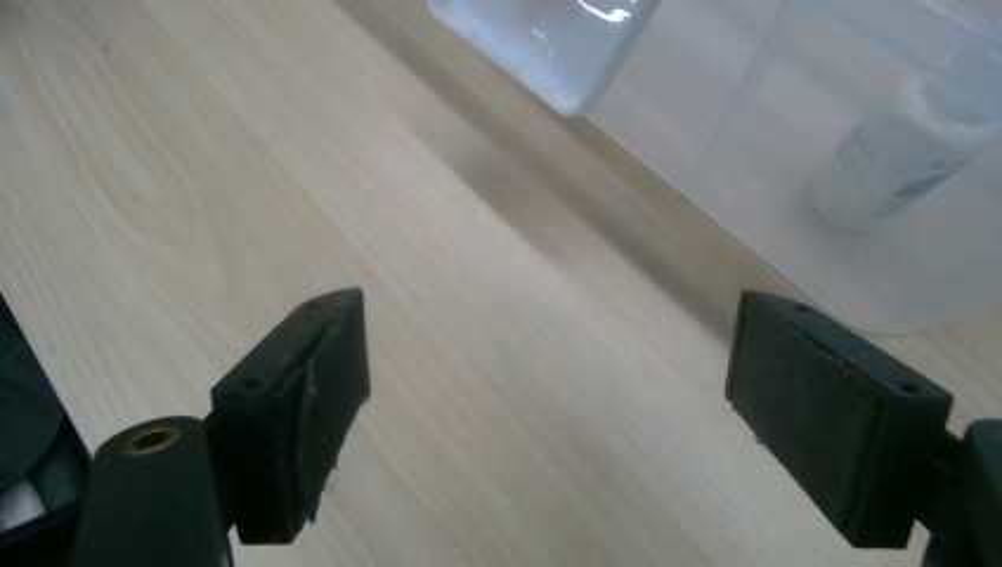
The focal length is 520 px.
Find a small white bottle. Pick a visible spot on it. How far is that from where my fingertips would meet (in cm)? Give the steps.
Where the fingertips would meet: pixel (540, 313), depth ≈ 11.2 cm
Small white bottle: pixel (920, 135), depth ≈ 14.9 cm
Ahead = object depth - fingertip depth = 14.9 - 11.2 = 3.7 cm
Right of the fingertips ≈ 11.4 cm
Down from the fingertips ≈ -5.0 cm
Distance = √(ahead² + right² + down²) = √(3.7² + 11.4² + (-5.0)²) = 13.0 cm
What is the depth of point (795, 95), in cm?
21.5
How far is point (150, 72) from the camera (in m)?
0.23
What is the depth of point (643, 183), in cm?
20.0
